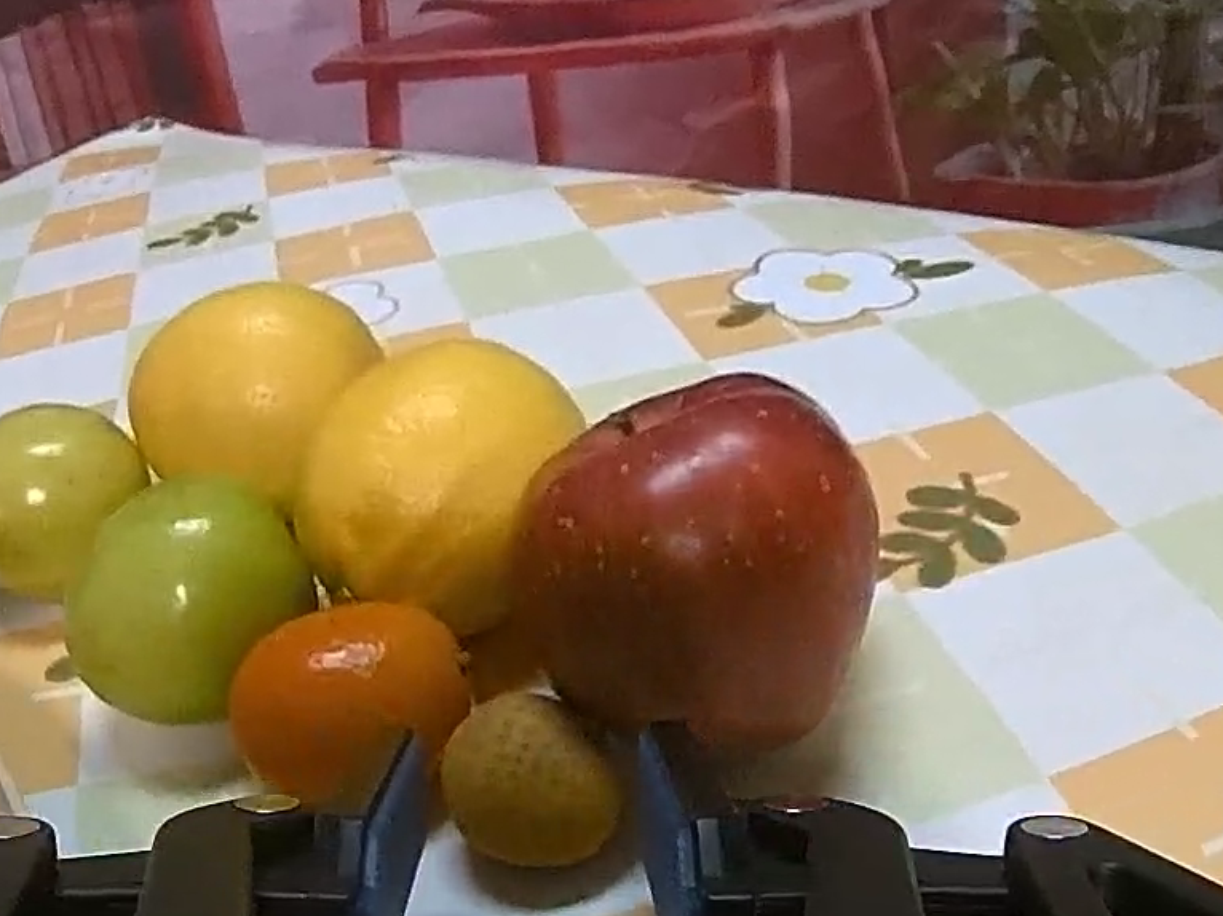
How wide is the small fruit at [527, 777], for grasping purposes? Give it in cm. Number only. 2.5
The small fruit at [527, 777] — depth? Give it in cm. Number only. 17.6
